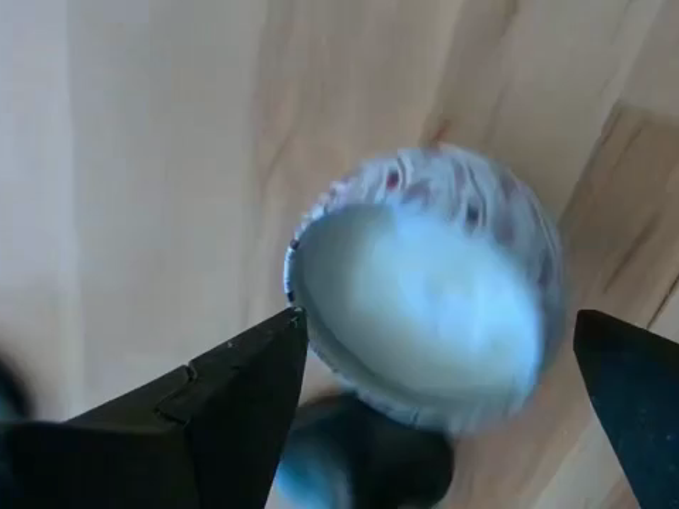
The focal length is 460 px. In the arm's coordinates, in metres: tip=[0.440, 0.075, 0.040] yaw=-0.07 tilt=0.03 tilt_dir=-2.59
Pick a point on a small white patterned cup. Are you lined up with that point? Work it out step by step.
Small white patterned cup: pixel (426, 283)
Where the gripper would land: (442, 338)
Gap right in the image ≈ -0.004 m
Gap up in the image ≈ 0.015 m
Image right, in the arm's axes = (cos(yaw), sin(yaw)) = (cos(-0.07), sin(-0.07)) = (0.998, -0.070)
Image up, in the arm's axes = (-sin(yaw), cos(yaw)) = (0.070, 0.998)
Move = gap right · image right + gap up · image up = -0.004 · (0.998, -0.070) + 0.015 · (0.070, 0.998) = (-0.003, 0.015) m
Goal = tip + move = (0.440, 0.075) + (-0.003, 0.015) = (0.437, 0.090) m
Distance to move = √((-0.003)² + 0.015²) = 0.015 m
Lined up (within 0.02 m)? 0.015 < 0.02, so yes
